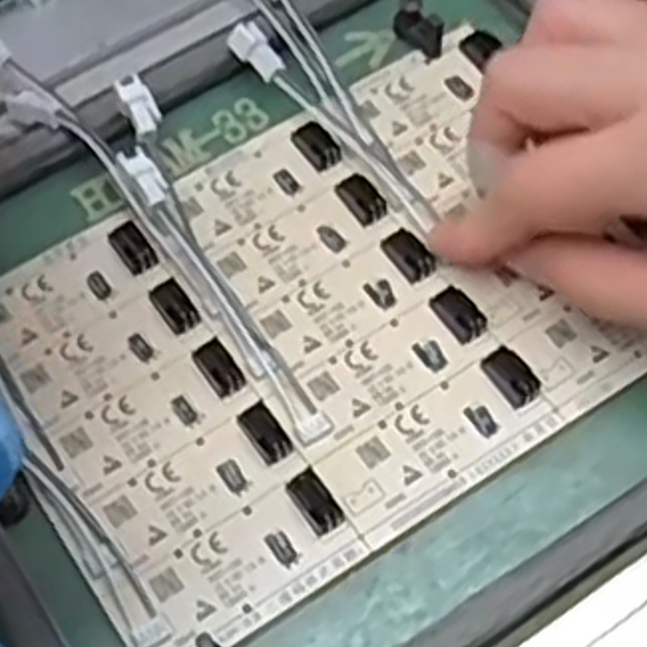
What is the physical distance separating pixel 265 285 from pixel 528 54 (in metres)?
0.098

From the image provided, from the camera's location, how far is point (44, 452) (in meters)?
0.311

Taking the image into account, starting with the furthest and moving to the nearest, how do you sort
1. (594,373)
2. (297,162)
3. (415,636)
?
1. (297,162)
2. (594,373)
3. (415,636)

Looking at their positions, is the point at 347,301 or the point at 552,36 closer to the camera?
the point at 552,36

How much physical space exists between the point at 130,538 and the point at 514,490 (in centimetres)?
10.3

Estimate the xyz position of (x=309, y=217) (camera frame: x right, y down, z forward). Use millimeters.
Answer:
(-4, -31, 347)

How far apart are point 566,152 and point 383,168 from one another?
0.076 m

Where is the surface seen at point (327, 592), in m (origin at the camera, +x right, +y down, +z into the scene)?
(0.001, 0.069, 0.294)

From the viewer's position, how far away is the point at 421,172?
1.164 feet

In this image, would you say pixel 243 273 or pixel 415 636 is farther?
pixel 243 273

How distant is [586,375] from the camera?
0.321 meters

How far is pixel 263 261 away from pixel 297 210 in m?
0.020

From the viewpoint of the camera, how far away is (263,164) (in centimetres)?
35.7

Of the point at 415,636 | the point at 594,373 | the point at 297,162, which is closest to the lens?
the point at 415,636

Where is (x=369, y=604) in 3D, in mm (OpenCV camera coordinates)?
(12, 72, 292)

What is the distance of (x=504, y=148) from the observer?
0.308 metres

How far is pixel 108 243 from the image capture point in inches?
13.48

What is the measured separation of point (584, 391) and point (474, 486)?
0.139ft

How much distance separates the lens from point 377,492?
0.306 m

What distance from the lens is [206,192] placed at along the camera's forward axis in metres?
0.353

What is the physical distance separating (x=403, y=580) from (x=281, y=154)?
0.138m

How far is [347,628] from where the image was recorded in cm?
28.9
